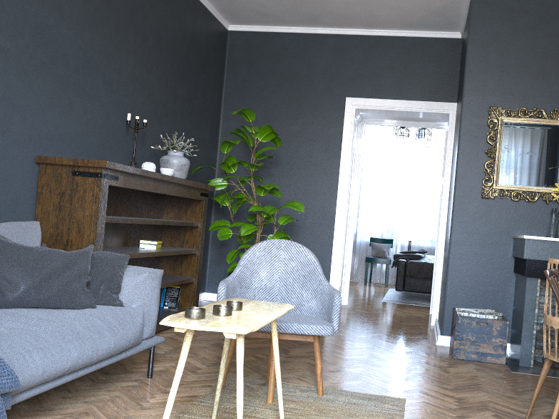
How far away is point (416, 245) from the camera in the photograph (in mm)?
10875

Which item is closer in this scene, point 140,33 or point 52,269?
point 52,269

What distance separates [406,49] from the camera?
6.54 m

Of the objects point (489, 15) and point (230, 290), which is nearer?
point (230, 290)

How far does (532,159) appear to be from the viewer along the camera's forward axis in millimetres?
5119

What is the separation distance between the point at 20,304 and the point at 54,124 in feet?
4.96

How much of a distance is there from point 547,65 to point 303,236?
9.51 feet

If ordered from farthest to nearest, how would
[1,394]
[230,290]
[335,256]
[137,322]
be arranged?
1. [335,256]
2. [230,290]
3. [137,322]
4. [1,394]

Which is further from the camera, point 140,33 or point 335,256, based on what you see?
point 335,256

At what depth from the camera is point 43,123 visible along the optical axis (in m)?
3.86

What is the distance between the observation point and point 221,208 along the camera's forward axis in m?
6.91

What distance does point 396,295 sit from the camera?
358 inches

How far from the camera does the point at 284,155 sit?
22.2ft

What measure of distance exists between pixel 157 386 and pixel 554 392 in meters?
2.42

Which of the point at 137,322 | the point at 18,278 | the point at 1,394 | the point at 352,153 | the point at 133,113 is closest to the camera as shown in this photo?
the point at 1,394

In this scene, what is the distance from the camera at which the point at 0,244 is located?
9.41 ft

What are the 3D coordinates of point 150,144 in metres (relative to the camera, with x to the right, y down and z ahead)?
(-1.06, -0.54, 5.31)

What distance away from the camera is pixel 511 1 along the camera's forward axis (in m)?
5.23

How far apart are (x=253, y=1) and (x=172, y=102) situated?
1.33m

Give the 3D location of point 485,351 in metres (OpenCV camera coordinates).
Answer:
(1.53, 1.06, 4.60)

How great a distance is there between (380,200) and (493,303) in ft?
19.4

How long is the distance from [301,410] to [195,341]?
1.67 meters

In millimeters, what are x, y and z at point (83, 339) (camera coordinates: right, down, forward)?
(-813, 542, 2660)
